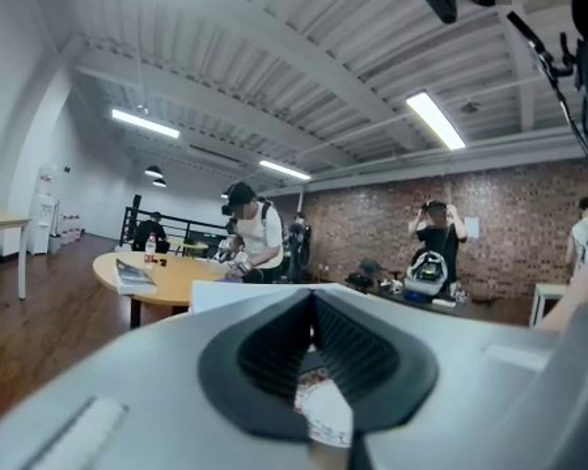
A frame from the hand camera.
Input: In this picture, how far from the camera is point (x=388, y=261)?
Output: roughly 3288 mm
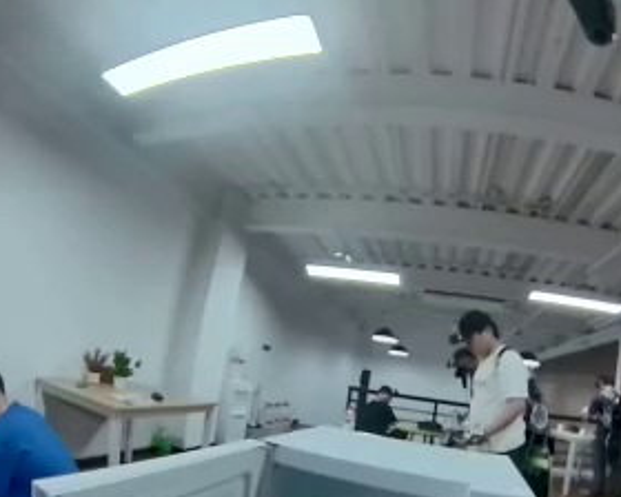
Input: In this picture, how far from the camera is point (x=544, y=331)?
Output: roughly 4100 mm
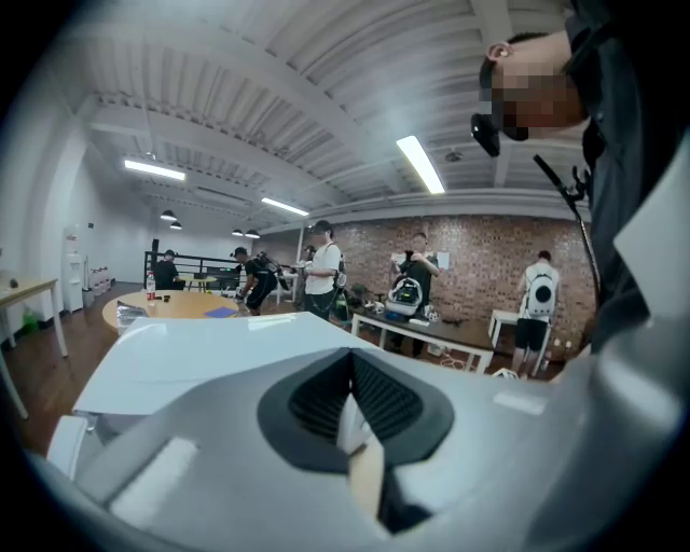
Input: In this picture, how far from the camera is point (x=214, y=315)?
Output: roughly 843 mm
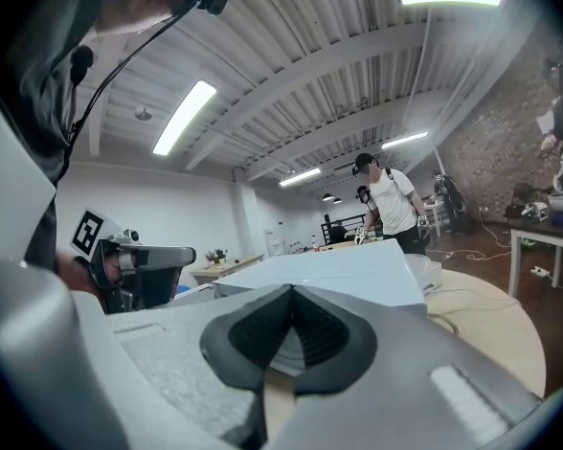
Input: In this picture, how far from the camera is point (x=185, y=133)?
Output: roughly 1895 mm
